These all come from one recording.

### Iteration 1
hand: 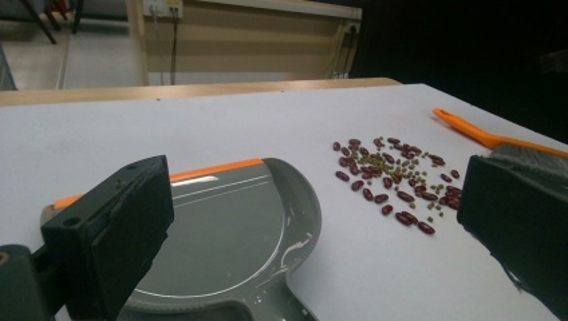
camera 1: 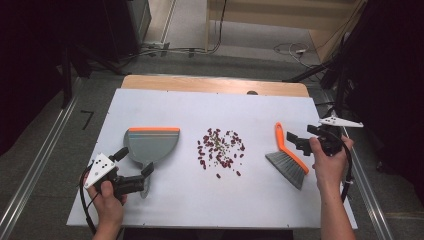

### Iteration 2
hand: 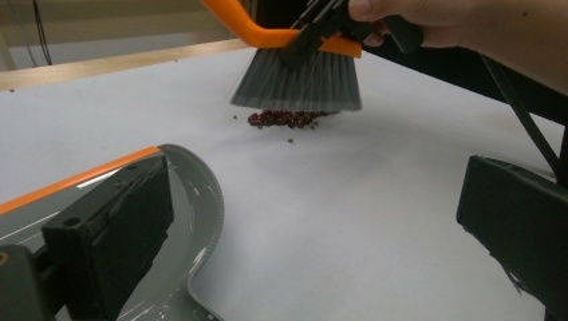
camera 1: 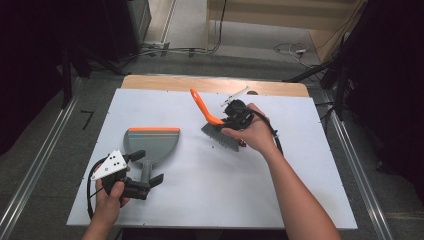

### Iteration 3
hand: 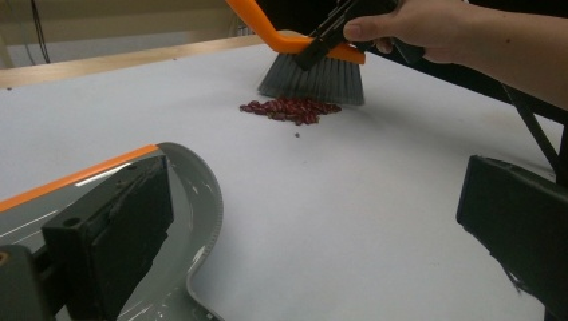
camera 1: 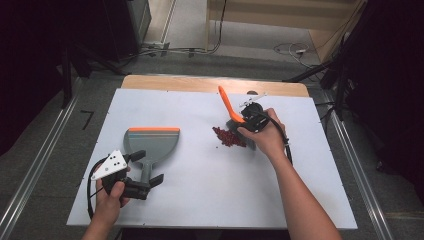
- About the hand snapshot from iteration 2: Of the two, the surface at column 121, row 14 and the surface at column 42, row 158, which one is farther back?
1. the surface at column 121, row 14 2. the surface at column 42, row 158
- 1. the surface at column 121, row 14
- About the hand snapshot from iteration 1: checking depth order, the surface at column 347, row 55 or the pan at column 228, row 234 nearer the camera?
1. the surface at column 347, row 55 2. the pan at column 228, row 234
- 2. the pan at column 228, row 234
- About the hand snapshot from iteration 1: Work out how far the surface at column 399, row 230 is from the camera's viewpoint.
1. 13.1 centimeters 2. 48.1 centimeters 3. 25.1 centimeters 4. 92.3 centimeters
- 3. 25.1 centimeters
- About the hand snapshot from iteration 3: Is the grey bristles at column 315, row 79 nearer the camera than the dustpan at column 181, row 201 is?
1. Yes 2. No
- 2. No
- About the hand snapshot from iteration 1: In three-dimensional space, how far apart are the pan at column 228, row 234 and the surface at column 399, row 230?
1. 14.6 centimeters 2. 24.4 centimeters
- 1. 14.6 centimeters
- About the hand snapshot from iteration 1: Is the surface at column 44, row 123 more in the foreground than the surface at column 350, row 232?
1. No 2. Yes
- 1. No
